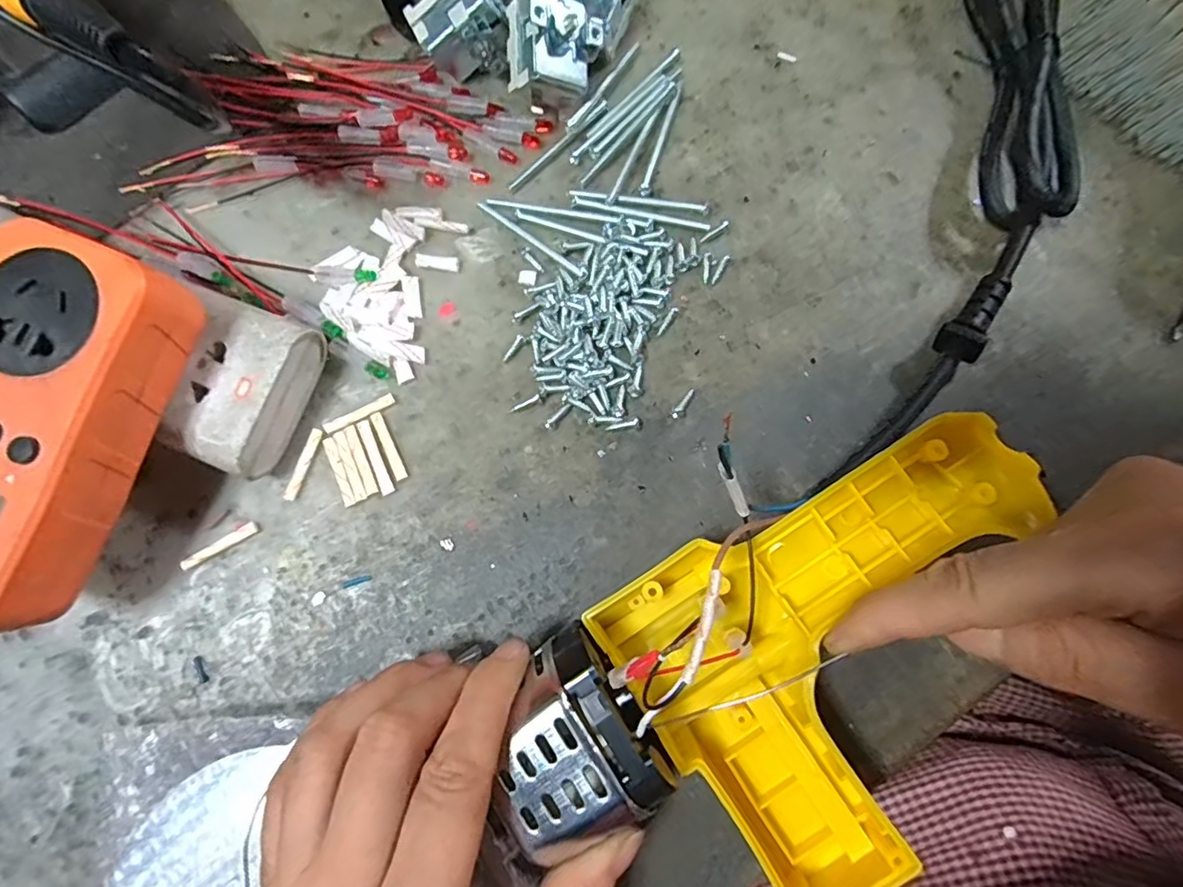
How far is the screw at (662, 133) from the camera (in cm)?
26.3
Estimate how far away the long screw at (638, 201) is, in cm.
25.6
